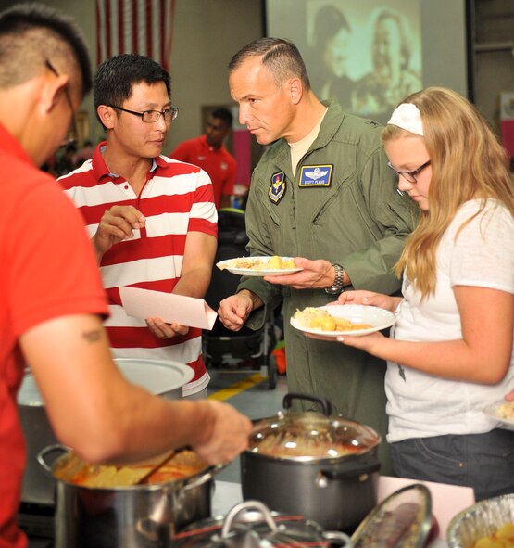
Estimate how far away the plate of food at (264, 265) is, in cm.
238.7
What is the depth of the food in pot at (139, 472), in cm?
141.5
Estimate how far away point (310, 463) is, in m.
1.372
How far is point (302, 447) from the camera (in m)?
1.491
